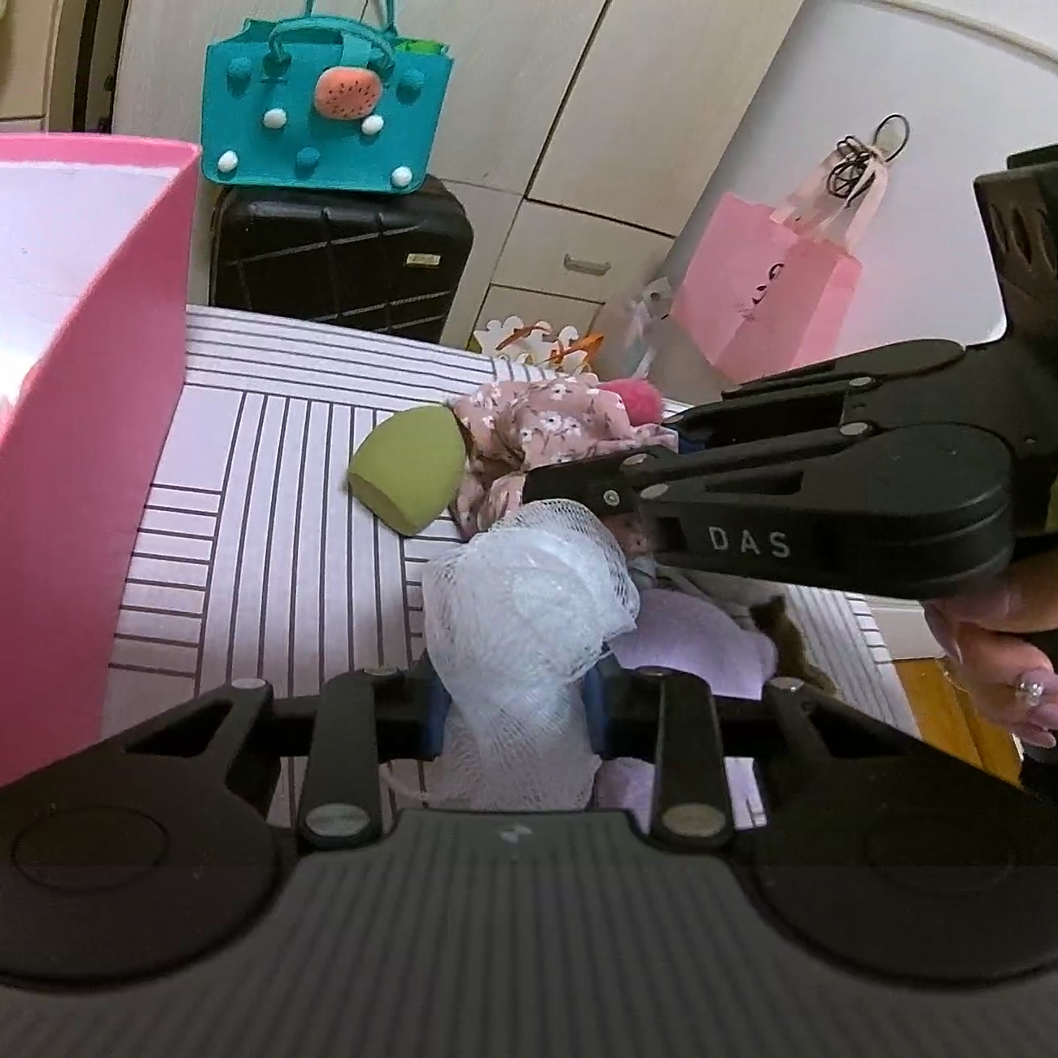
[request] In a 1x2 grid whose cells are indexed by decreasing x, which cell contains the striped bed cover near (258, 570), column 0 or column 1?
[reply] column 1
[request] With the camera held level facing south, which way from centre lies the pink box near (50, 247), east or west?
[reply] east
